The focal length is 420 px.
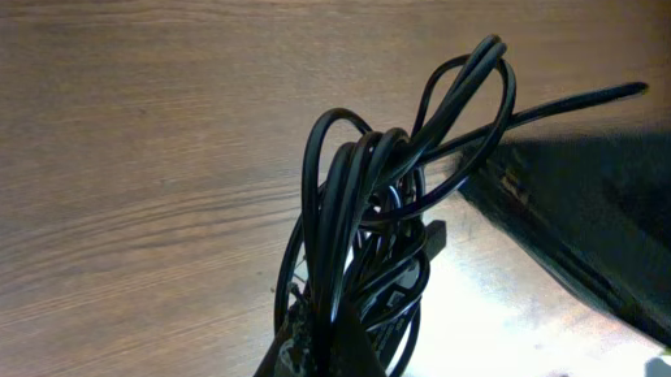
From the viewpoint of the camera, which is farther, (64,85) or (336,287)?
(64,85)

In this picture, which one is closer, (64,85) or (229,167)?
(64,85)

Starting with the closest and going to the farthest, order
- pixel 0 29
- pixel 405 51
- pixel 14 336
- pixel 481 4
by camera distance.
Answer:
pixel 0 29 < pixel 14 336 < pixel 405 51 < pixel 481 4

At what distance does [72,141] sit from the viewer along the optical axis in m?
0.28

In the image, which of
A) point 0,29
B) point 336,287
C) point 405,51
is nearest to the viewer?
point 336,287

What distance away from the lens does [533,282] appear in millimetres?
530

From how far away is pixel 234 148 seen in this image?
33.5 cm

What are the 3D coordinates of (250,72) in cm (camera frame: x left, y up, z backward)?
(6.8, 9.3, -33.4)

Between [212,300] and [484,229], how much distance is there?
30.3 cm

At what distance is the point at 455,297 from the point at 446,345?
0.05 m

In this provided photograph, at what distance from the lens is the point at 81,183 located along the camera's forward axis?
28.8cm

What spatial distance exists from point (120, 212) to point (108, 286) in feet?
0.18

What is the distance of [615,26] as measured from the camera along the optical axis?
0.56m

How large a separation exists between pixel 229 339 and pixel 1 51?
0.858 feet

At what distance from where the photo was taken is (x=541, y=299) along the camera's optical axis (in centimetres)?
54.2

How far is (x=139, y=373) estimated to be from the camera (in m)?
0.32

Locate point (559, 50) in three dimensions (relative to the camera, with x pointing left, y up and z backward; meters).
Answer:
(-0.274, 0.169, -0.510)

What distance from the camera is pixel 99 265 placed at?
0.30m

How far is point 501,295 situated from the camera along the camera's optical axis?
0.50m

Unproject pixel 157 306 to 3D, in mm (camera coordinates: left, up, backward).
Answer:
(135, -89, -321)

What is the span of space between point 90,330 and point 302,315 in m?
0.28

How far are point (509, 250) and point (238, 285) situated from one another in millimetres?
324
